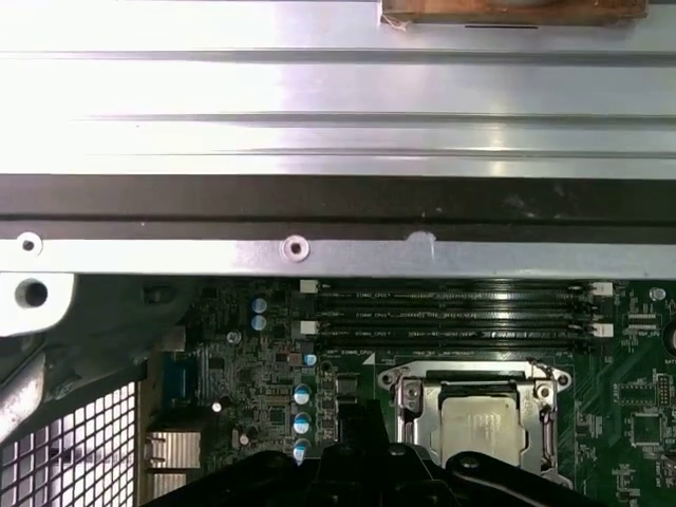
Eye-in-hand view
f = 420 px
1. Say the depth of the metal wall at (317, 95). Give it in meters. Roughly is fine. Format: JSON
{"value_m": 0.25}
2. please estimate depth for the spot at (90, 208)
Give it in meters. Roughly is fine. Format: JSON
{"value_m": 0.08}
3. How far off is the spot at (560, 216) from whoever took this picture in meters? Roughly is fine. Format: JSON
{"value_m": 0.08}
